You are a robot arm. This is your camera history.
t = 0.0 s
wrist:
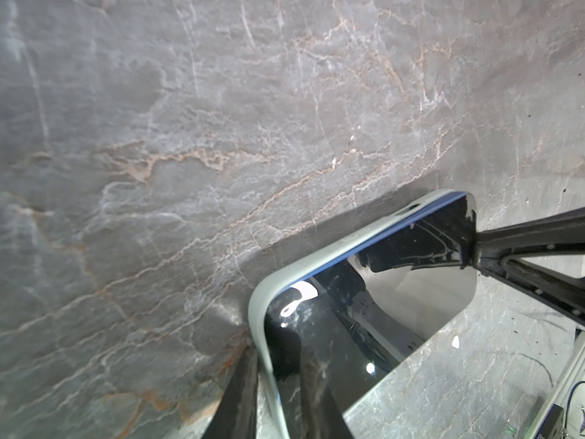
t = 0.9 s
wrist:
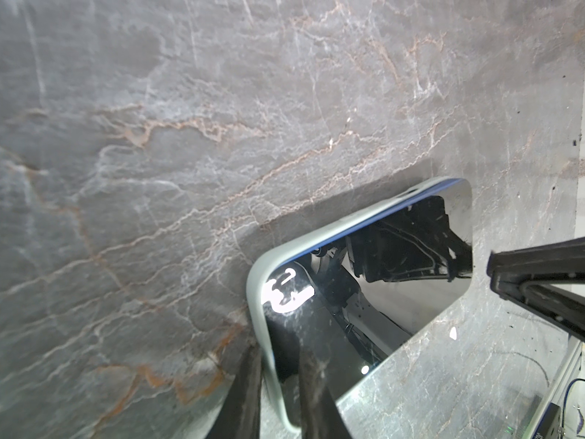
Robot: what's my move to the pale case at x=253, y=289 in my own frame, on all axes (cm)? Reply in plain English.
0.8 cm to the left, 2.6 cm up and 0.6 cm forward from the fingertips.

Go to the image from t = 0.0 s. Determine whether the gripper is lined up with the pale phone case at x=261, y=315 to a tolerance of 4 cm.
yes

